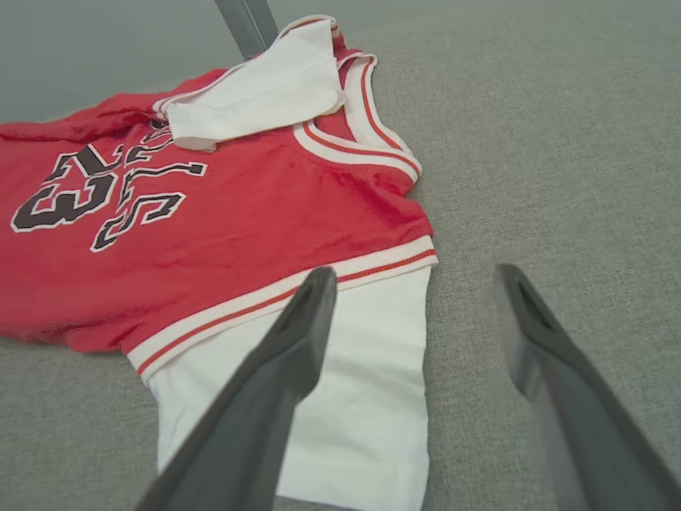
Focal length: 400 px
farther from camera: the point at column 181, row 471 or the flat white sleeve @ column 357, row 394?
flat white sleeve @ column 357, row 394
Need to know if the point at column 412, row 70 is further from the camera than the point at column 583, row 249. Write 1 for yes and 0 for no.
1
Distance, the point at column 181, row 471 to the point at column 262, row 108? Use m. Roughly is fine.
0.27
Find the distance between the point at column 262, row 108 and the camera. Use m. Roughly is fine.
0.29
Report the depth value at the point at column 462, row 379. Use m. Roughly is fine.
0.18
